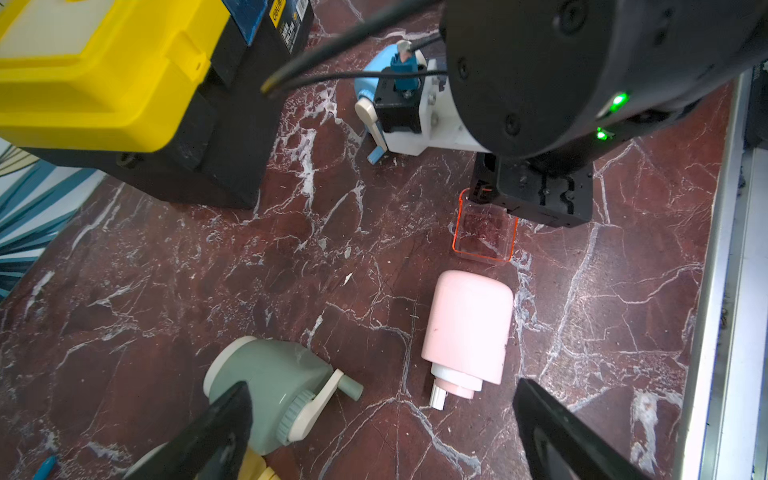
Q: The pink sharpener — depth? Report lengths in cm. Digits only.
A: 19
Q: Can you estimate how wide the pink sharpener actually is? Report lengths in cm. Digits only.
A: 5
